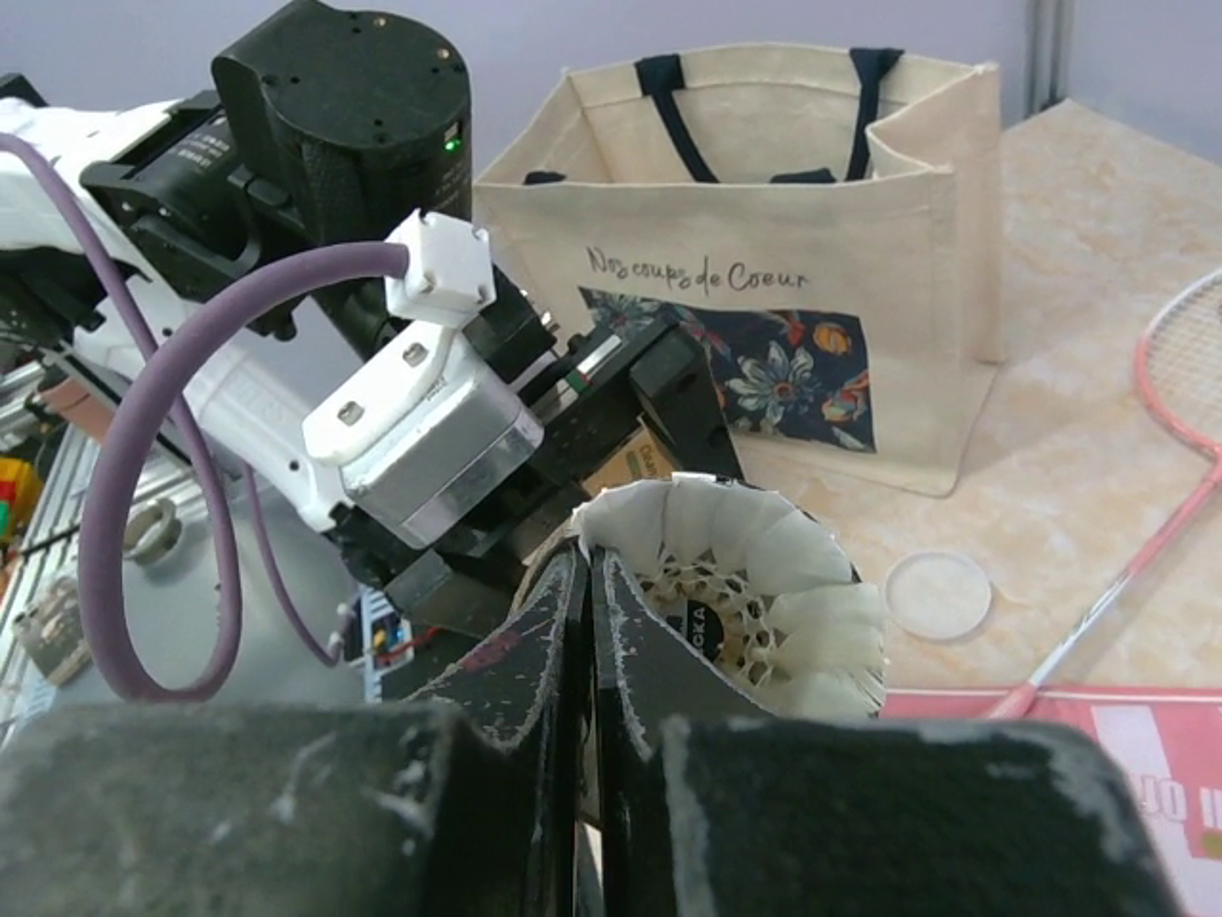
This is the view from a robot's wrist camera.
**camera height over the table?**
47.7 cm

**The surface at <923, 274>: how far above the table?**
18.7 cm

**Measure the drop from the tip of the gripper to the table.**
36.0 cm

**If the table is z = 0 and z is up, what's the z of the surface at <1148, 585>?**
0.0 cm

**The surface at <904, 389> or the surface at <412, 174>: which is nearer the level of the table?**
the surface at <904, 389>

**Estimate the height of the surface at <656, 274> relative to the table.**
17.6 cm

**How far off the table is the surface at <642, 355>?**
33.8 cm

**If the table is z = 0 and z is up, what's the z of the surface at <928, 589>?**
0.0 cm

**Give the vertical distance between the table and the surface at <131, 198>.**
40.5 cm

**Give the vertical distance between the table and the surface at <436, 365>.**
38.6 cm

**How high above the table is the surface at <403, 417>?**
38.2 cm

